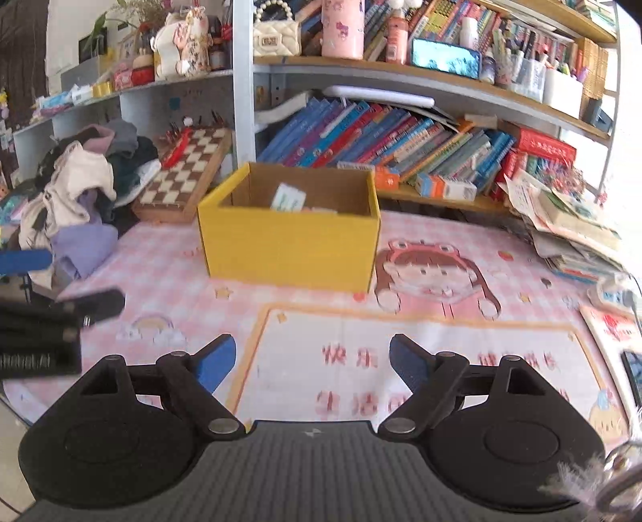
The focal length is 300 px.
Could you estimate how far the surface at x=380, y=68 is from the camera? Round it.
51 centimeters.
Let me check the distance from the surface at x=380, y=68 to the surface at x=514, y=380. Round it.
Best guess: 63 centimeters.
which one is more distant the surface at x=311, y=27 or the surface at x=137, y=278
The surface at x=311, y=27 lies farther out.
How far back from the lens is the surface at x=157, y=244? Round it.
It's roughly 52 centimeters from the lens.
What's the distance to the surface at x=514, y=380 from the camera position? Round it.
Roughly 7 centimeters from the viewpoint.
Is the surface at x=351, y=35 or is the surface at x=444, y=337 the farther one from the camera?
The surface at x=351, y=35 is further.
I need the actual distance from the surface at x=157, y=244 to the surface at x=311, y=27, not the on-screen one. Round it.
I get 58 centimeters.
